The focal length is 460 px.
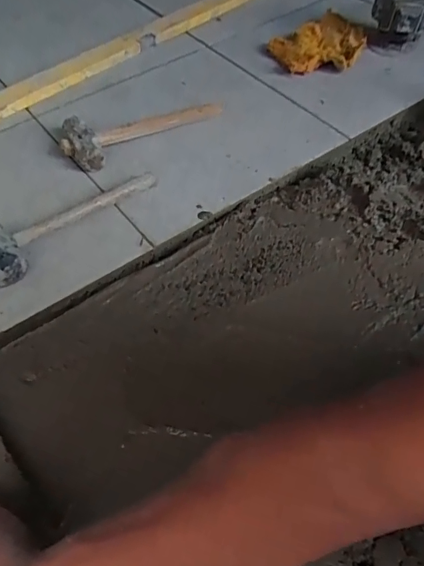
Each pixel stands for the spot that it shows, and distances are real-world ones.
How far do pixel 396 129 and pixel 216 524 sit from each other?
0.78 meters

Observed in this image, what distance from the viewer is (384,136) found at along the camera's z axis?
2.757 feet

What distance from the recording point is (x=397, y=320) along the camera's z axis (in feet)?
1.87

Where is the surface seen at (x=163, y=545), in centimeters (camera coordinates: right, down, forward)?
(-3.2, 17.6, 29.3)

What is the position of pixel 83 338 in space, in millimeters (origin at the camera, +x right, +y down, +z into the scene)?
(-163, 70, 561)

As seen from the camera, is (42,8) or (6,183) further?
(42,8)

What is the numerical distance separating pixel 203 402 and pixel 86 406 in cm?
13.5

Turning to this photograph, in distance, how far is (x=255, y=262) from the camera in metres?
0.63

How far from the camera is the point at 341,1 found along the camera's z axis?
1071 millimetres

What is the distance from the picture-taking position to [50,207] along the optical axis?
71.1cm

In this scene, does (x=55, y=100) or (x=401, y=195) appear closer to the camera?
(x=401, y=195)

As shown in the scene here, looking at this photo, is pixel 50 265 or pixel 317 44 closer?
pixel 50 265

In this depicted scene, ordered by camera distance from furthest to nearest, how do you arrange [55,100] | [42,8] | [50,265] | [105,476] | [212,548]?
[42,8]
[55,100]
[50,265]
[105,476]
[212,548]

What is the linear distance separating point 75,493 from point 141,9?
101.9 cm

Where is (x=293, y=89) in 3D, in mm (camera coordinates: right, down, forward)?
(148, -357, 881)

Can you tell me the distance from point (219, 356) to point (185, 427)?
0.10 m

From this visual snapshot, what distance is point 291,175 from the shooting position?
748 mm

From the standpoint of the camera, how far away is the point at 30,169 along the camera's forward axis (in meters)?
0.76

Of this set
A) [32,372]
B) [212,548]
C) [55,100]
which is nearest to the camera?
[212,548]

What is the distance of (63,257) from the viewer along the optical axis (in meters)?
0.63

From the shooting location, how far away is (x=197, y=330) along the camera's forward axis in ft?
1.88

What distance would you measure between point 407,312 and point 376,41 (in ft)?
2.06

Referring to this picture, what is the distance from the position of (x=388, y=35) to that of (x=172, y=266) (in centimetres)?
65.6
